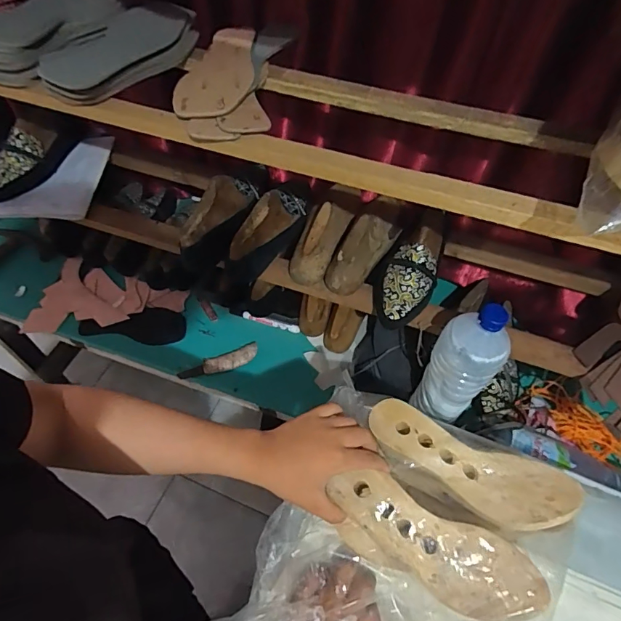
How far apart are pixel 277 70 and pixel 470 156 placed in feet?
1.032

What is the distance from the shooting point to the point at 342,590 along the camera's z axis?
44.9 cm

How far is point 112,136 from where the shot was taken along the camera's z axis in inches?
32.59

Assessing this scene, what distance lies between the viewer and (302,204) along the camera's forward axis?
2.386 ft

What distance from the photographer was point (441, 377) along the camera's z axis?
618 mm

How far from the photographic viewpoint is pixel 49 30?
52.4 centimetres

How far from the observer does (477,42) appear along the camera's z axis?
1.979 ft

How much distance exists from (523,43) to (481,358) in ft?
1.404

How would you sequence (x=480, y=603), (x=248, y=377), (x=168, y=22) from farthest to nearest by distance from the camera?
(x=248, y=377) → (x=168, y=22) → (x=480, y=603)

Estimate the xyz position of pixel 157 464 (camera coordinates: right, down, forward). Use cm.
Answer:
(-14.1, 14.2, 40.3)

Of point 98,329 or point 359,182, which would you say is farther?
point 98,329

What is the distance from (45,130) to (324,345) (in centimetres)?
62.2

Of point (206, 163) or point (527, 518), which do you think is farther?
point (206, 163)

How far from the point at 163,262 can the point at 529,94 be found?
2.206 feet

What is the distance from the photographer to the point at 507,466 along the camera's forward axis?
497 mm

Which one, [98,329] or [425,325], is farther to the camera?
[98,329]

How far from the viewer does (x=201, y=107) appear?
490 mm

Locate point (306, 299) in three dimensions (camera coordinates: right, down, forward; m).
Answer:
(-0.008, -0.020, 0.804)

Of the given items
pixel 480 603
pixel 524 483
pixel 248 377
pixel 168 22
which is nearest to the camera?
pixel 480 603

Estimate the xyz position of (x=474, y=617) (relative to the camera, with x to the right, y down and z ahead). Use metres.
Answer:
(0.153, 0.287, 0.405)

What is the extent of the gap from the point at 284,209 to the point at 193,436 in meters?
0.400

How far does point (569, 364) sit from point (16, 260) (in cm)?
103.9

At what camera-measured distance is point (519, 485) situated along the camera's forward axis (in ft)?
1.584
